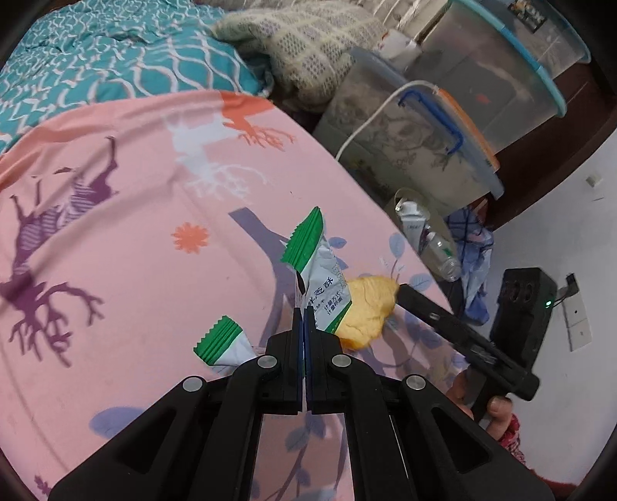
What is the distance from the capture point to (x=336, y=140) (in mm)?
523

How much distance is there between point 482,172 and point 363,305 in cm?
42.3

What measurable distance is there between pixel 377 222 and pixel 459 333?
217 millimetres

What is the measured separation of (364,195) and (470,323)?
0.847 meters

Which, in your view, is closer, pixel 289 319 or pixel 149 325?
pixel 149 325

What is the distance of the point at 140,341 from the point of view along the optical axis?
0.444ft

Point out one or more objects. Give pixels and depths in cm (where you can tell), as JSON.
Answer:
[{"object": "knitted blanket", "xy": [309, 42]}, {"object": "pink bedsheet", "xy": [135, 239], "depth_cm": 16.7}, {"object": "white cable", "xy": [366, 123]}, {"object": "round bin", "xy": [424, 231], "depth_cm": 38.3}, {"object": "teal quilt", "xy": [96, 58]}]

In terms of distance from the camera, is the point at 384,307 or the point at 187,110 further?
the point at 187,110

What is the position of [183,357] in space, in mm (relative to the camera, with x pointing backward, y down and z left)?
(-146, 72, 87)

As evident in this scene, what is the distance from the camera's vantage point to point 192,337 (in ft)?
0.514

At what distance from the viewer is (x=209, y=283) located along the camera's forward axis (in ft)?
0.602

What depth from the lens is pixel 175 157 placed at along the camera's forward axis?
0.229m

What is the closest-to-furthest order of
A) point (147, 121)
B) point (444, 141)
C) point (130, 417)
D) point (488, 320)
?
point (130, 417)
point (147, 121)
point (444, 141)
point (488, 320)

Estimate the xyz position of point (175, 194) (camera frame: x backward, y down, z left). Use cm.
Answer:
(-20.6, -6.4, 12.7)

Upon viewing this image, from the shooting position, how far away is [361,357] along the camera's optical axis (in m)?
0.213

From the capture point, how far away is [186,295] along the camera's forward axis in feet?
0.557

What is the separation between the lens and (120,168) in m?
0.191

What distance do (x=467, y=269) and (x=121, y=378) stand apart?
100.3 centimetres
